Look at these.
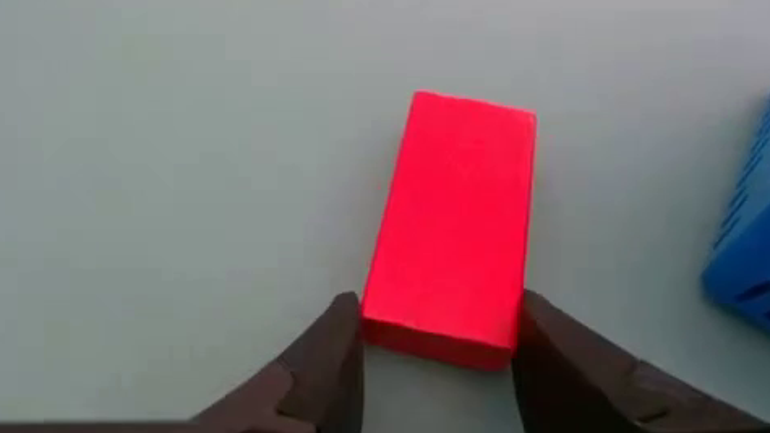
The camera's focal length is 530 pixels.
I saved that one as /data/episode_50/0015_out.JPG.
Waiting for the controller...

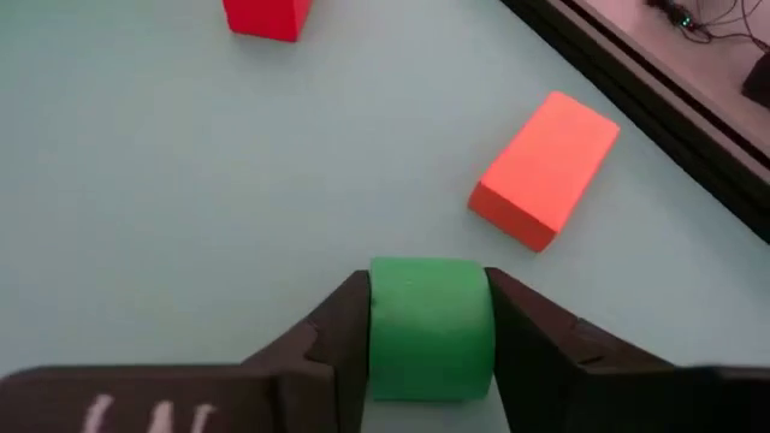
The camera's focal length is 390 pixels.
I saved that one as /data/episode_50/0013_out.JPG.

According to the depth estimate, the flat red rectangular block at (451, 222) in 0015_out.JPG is 115 millimeters from the camera.
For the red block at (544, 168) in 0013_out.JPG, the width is 28 millimeters.
